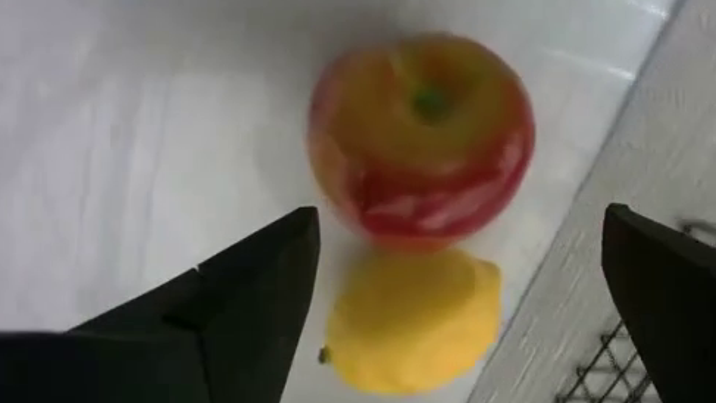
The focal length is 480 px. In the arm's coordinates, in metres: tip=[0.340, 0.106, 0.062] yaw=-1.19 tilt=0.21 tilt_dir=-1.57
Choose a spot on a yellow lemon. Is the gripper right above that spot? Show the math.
Yellow lemon: pixel (409, 321)
Where the gripper would land: (458, 207)
Offset right in the picture ≈ -0.009 m
Offset up in the picture ≈ -0.059 m
Picture right, in the arm's axes = (cos(yaw), sin(yaw)) = (cos(-1.19), sin(-1.19)) = (0.372, -0.928)
Picture up, in the arm's axes = (-sin(yaw), cos(yaw)) = (0.928, 0.372)
Move = offset right × picture right + offset up × picture up = -0.009 × (0.372, -0.928) + (-0.059) × (0.928, 0.372) = (-0.058, -0.014) m
Target = tip + move = (0.340, 0.106) + (-0.058, -0.014) = (0.282, 0.092) m
Length of the move = √((-0.058)² + (-0.014)²) = 0.060 m
Lined up (within 0.02 m)? 0.060 ≥ 0.02, so no
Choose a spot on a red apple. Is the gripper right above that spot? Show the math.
Red apple: pixel (421, 138)
Where the gripper would land: (458, 207)
Offset right in the picture ≈ -0.008 m
Offset up in the picture ≈ 0.015 m
Picture right, in the arm's axes = (cos(yaw), sin(yaw)) = (cos(-1.19), sin(-1.19)) = (0.372, -0.928)
Picture up, in the arm's axes = (-sin(yaw), cos(yaw)) = (0.928, 0.372)
Move = offset right × picture right + offset up × picture up = -0.008 × (0.372, -0.928) + 0.015 × (0.928, 0.372) = (0.011, 0.013) m
Target = tip + move = (0.340, 0.106) + (0.011, 0.013) = (0.351, 0.119) m
Length of the move = √(0.011² + 0.013²) = 0.017 m
Lined up (within 0.02 m)? 0.017 < 0.02, so yes
